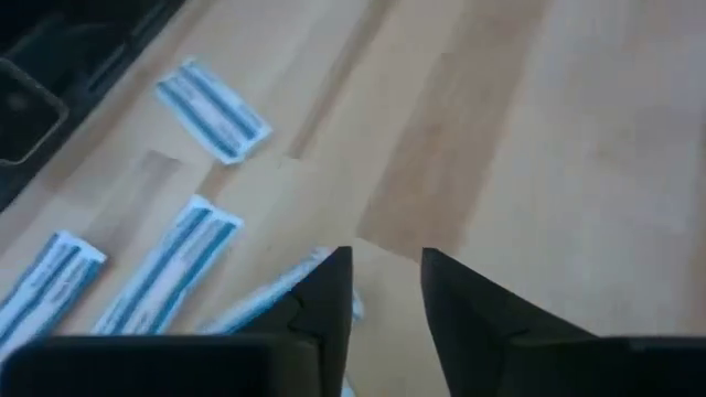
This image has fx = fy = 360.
So how far away from us is pixel [463, 39] in this picture?
about 208 millimetres
Given 80 millimetres, is pixel [370, 287] nearer the camera than that?
no
is pixel [594, 181] behind pixel [97, 130] depth-wise
no
Tell me the distance between the camera and pixel [417, 291].
about 153 millimetres
